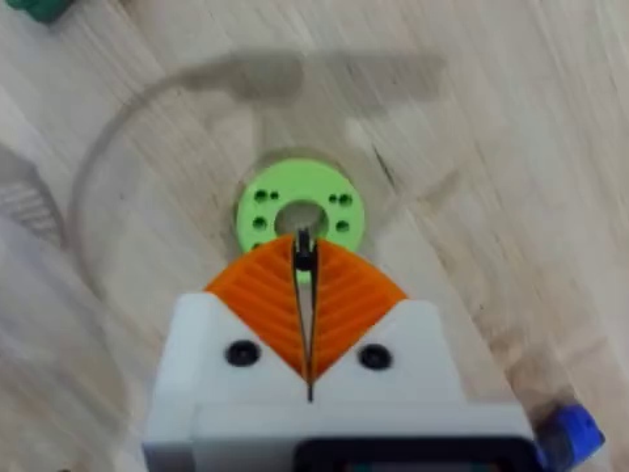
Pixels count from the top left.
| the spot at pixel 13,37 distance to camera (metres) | 0.28 |
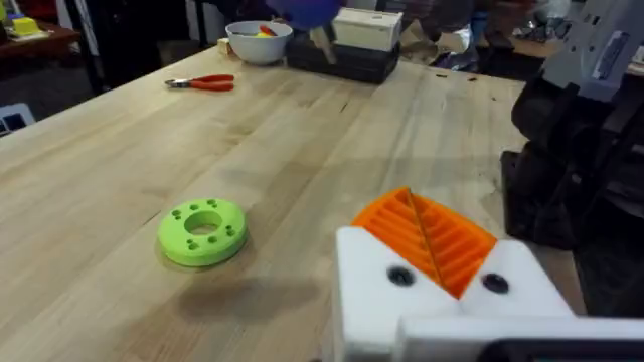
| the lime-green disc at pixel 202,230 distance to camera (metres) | 0.40 |
